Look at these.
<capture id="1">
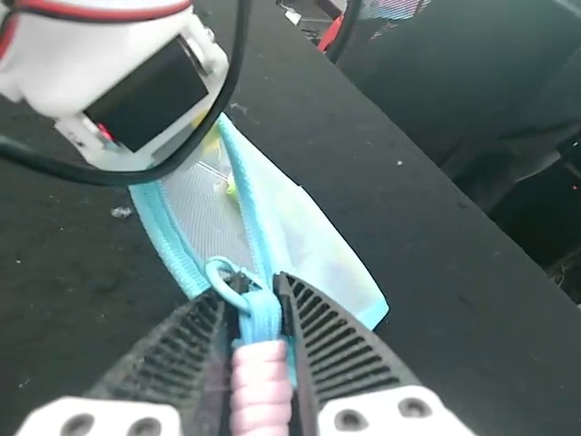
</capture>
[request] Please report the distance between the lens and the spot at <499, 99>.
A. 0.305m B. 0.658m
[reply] B.
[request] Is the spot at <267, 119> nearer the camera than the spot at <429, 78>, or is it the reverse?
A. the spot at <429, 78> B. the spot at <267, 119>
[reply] B.
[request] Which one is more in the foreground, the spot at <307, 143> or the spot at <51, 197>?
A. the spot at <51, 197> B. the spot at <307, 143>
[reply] A.
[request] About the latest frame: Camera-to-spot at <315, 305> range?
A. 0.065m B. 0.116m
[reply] B.
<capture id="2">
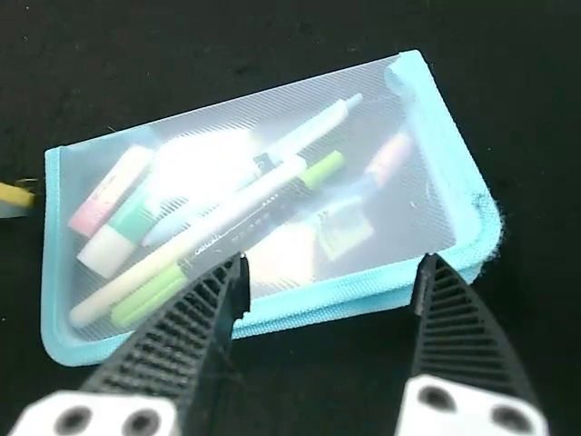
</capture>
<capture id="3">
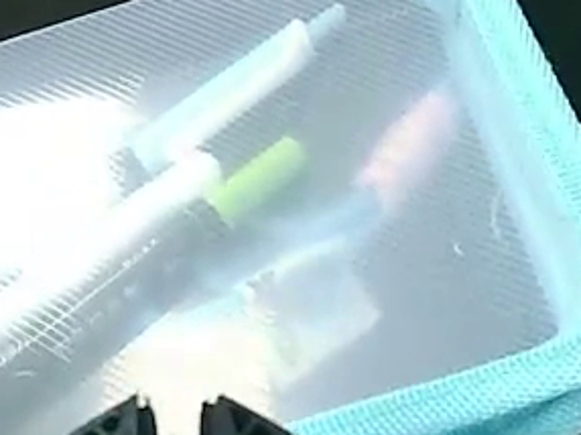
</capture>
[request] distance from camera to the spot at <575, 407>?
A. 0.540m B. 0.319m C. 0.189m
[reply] C.
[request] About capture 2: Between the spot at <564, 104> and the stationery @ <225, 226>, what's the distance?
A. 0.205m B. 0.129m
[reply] A.
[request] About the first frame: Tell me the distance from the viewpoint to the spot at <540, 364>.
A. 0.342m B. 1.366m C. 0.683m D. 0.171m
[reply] A.
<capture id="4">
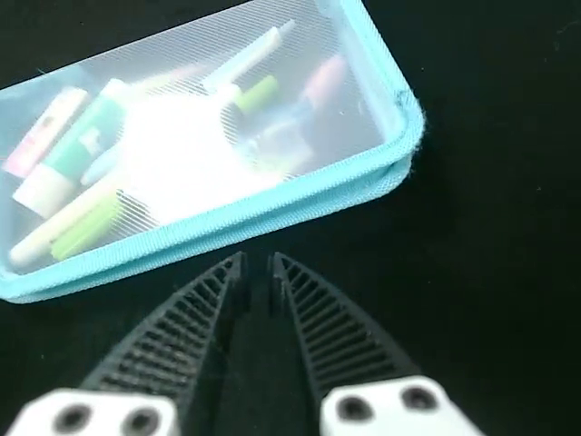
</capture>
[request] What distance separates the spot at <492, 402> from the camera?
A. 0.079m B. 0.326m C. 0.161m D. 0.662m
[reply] C.
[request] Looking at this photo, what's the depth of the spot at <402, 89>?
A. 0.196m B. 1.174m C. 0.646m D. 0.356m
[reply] A.
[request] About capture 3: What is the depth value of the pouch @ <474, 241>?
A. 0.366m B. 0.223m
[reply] B.
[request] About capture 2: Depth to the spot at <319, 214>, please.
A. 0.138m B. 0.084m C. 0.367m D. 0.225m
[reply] D.
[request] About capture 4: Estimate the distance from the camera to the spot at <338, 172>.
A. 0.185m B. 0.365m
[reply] A.
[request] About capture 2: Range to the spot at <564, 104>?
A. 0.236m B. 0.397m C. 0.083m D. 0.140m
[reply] A.
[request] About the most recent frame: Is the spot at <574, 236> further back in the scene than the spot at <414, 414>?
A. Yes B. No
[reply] A.
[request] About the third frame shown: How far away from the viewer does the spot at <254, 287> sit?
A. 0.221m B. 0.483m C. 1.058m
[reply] A.
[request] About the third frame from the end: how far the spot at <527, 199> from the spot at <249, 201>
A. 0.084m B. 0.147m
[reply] B.
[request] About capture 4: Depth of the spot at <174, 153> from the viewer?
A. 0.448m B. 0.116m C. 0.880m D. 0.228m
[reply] D.
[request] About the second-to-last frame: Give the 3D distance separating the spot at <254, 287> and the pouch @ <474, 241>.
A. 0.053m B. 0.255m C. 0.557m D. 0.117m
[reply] A.
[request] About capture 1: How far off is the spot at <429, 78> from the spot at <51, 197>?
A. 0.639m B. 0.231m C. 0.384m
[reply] A.
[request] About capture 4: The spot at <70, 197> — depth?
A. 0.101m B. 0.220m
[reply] B.
